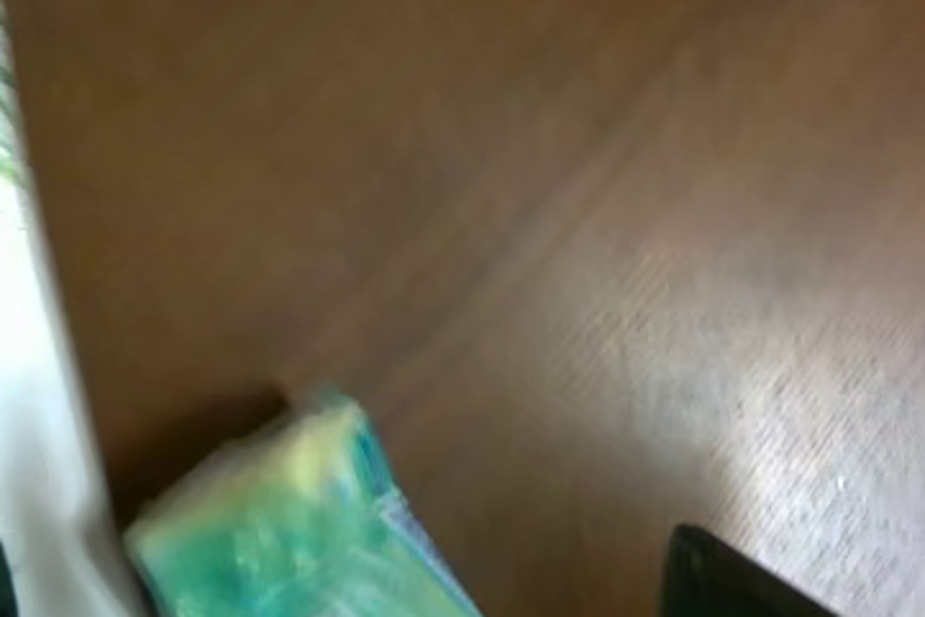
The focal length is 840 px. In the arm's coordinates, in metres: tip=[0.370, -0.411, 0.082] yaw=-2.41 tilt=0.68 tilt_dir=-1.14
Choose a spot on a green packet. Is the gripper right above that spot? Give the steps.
Green packet: pixel (321, 613)
Where the gripper would land: (271, 532)
Error right in the picture ≈ 0.009 m
Error up in the picture ≈ -0.014 m
Picture right, in the arm's axes = (cos(yaw), sin(yaw)) = (cos(-2.41), sin(-2.41)) = (-0.744, -0.668)
Picture up, in the arm's axes = (-sin(yaw), cos(yaw)) = (0.668, -0.744)
Move = error right × picture right + error up × picture up = 0.009 × (-0.744, -0.668) + (-0.014) × (0.668, -0.744) = (-0.016, 0.004) m
New position = tip + move = (0.370, -0.411) + (-0.016, 0.004) = (0.354, -0.407) m
Length of the move = √((-0.016)² + 0.004²) = 0.016 m
Lined up (within 0.02 m)? 0.016 < 0.02, so yes
